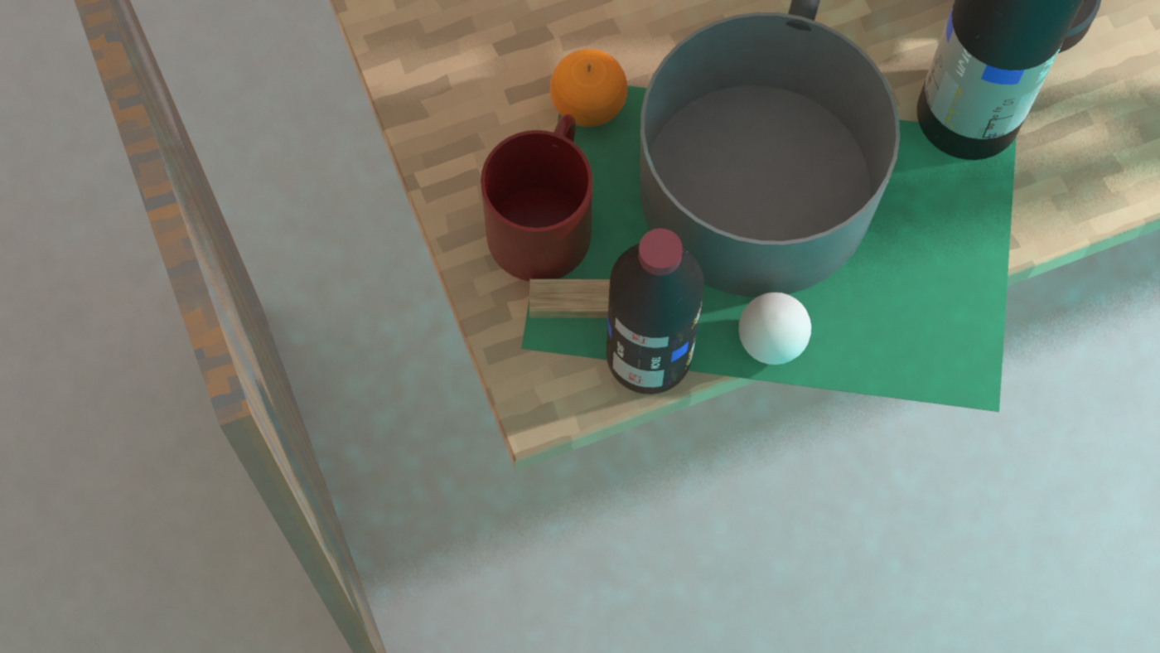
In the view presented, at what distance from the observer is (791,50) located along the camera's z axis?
1.509 metres

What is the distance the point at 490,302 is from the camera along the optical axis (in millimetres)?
1505

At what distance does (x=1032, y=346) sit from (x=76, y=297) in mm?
1209

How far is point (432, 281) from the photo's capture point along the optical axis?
2.365 m

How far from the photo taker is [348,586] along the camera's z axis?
5.649ft

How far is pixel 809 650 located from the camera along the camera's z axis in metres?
2.200

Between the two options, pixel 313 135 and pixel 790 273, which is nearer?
pixel 790 273

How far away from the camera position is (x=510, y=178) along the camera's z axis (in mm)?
1503

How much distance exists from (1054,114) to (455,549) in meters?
0.979

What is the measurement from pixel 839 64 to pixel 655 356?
11.61 inches

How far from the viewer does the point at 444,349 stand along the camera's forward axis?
2.332 m

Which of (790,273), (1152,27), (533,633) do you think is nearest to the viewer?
(790,273)

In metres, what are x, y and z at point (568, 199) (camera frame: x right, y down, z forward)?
(-0.009, -0.105, 1.531)

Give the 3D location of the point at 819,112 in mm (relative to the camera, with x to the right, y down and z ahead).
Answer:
(201, -180, 1560)

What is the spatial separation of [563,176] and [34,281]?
1099mm

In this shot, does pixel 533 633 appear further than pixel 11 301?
No

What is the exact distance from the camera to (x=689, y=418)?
2.301 m
